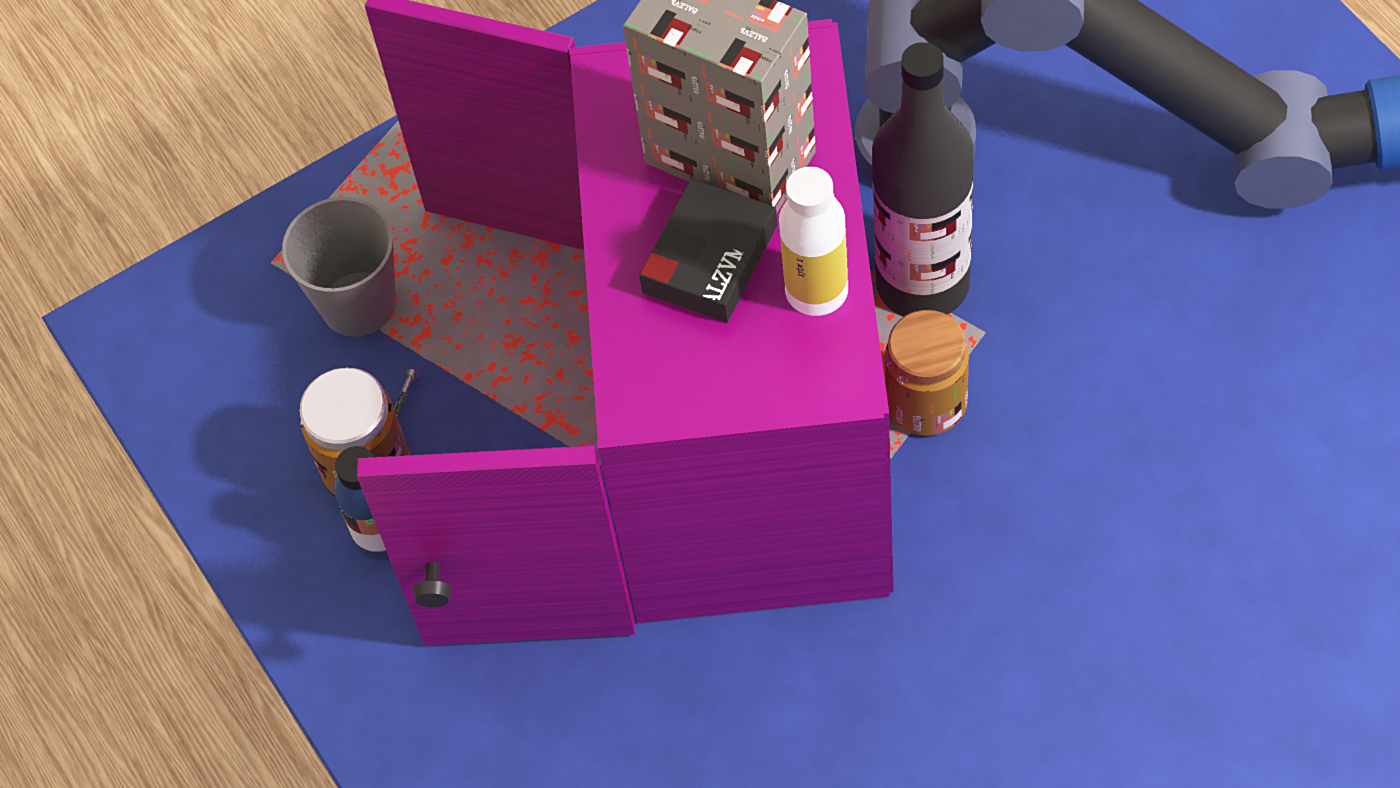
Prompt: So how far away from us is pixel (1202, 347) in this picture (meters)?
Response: 2.14 meters

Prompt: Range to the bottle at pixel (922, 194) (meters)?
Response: 2.01 meters

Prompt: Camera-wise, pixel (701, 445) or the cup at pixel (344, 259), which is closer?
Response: pixel (701, 445)

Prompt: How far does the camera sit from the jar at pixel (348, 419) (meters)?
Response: 2.04 meters

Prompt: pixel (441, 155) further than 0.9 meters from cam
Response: yes

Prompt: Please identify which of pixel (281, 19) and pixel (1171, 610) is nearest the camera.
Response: pixel (1171, 610)

